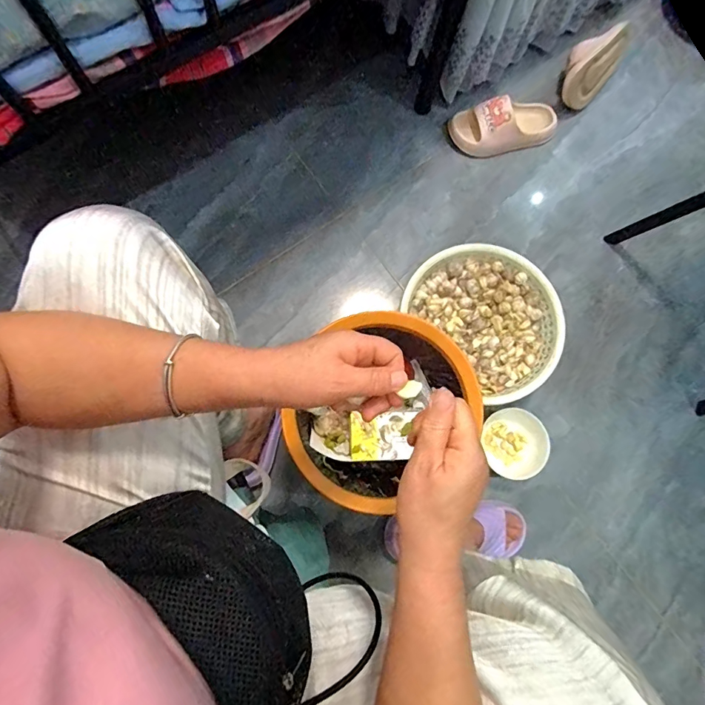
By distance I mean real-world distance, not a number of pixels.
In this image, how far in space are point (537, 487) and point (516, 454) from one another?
0.251 ft

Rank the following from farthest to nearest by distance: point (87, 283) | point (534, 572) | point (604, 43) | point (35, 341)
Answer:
point (604, 43) → point (534, 572) → point (87, 283) → point (35, 341)

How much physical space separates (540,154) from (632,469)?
0.69m

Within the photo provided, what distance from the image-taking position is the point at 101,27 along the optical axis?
17.55 inches

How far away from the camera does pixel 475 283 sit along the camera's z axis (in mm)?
814

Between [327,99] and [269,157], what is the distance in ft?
0.62

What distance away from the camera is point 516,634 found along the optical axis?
0.37 meters

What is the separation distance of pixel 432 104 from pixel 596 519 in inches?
36.19

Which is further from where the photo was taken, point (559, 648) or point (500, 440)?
point (500, 440)

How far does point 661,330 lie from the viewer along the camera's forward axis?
2.877ft

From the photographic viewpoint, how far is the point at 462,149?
3.118 feet

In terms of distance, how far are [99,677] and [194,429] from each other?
0.24 meters

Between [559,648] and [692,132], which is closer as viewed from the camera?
[559,648]

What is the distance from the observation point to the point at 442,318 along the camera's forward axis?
809 millimetres

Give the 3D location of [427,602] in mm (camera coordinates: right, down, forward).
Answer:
(51, 170, 295)

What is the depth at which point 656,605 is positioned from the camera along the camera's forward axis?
75.9cm

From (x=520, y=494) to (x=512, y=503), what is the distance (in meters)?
0.02

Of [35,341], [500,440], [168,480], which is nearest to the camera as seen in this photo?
[35,341]

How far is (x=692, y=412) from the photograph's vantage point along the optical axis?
0.83m

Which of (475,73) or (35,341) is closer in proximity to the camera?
(35,341)

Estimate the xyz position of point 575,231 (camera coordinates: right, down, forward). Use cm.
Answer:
(47.9, -26.1, 93.3)

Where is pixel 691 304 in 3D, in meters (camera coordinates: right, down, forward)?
(0.698, -0.098, 0.893)

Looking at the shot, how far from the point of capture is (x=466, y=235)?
92.6cm
